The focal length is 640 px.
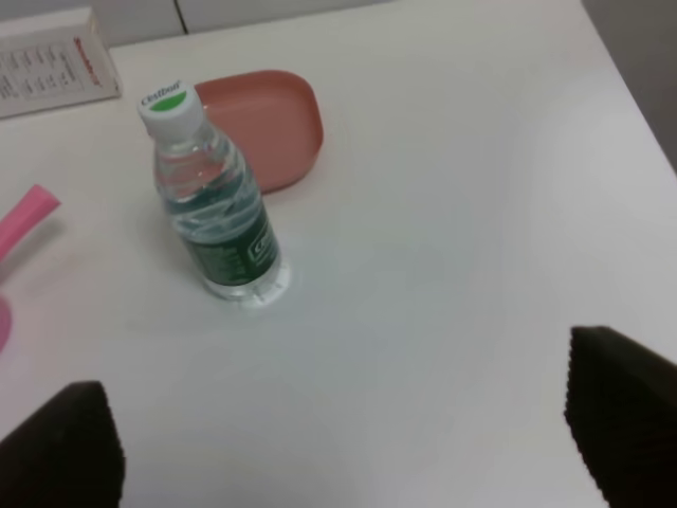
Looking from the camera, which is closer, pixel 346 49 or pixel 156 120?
pixel 156 120

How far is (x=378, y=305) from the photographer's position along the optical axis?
1.354 feet

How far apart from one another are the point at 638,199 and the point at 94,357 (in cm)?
37.5

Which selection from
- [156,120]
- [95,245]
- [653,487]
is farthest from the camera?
[95,245]

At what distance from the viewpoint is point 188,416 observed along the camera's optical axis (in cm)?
37.9

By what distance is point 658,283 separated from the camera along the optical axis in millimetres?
403

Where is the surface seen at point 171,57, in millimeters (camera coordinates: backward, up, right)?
(-598, 182, -155)

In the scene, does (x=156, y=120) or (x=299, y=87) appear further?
(x=299, y=87)

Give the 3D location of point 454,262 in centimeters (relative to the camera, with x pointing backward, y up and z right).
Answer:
(-42.8, -0.6, 7.5)

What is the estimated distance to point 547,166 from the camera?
0.47m

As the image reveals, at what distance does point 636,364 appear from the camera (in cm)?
9.7

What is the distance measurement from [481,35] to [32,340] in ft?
1.43

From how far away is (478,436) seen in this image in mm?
354

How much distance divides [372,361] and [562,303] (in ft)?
0.40

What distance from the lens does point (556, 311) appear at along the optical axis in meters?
0.40

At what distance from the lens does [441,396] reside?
1.217 feet

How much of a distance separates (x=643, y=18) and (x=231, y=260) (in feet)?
1.86
